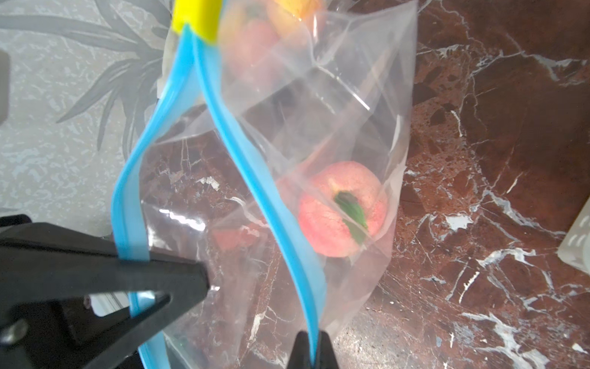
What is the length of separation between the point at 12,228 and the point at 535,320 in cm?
34.4

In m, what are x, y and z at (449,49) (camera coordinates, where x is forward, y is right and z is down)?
(0.257, 0.160, -0.130)

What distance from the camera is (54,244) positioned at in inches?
4.36

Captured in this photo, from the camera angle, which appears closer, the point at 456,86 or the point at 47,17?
the point at 456,86

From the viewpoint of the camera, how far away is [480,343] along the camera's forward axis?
0.207m

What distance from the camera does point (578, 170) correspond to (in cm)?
19.2

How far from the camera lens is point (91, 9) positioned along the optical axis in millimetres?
449

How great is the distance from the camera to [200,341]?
37.6cm

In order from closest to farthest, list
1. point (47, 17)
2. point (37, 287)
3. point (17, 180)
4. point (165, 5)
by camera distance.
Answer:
1. point (37, 287)
2. point (47, 17)
3. point (17, 180)
4. point (165, 5)

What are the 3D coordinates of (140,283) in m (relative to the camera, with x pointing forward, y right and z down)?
(0.110, -0.065, 0.040)

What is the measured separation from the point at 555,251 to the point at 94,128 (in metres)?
0.688

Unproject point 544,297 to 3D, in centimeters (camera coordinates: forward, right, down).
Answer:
(19.1, 20.6, 8.7)

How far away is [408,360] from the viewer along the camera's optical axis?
234 millimetres

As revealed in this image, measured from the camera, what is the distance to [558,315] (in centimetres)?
18.5

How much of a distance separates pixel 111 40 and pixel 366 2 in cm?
44.7

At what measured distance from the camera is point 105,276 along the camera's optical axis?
0.340ft

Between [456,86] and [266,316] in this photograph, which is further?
[266,316]

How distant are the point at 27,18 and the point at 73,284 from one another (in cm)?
50.3

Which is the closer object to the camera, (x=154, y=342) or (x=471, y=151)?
(x=154, y=342)

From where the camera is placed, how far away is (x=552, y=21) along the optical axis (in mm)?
216

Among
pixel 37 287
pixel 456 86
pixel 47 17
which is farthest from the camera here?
pixel 47 17

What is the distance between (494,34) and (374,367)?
0.331 m

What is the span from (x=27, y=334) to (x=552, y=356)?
326 millimetres
